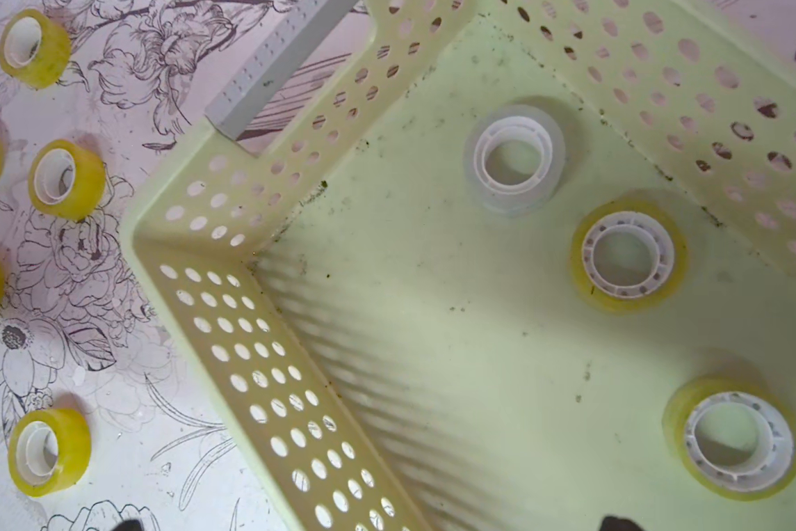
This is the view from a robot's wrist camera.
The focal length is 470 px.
The breadth of the yellow roll at column 50, row 436 is about 5.2 cm.
Measured point to point, the pale yellow-green storage box at column 439, row 404 and the tape at column 69, row 175 are 29.8 cm apart.
The real-world width of the tape at column 69, row 175 is close to 5.3 cm.
Measured from the camera, the tape at column 69, row 175 is 33.4 cm away.
